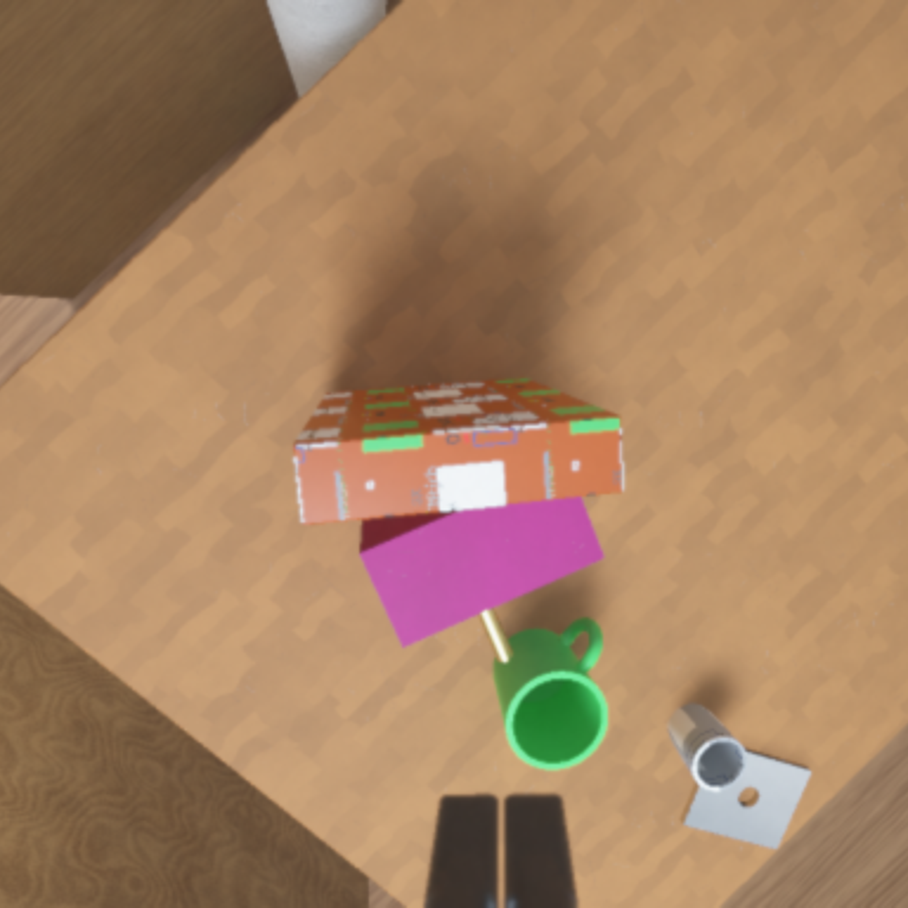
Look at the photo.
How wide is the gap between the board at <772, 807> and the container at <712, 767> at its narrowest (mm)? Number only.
6
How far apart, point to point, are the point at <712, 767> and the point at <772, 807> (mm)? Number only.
93
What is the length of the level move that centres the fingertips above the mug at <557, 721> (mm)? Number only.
213
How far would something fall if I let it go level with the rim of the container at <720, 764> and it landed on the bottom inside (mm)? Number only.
50
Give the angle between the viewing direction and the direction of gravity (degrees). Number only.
11
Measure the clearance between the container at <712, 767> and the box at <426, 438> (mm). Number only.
264
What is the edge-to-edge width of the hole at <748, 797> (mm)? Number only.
19
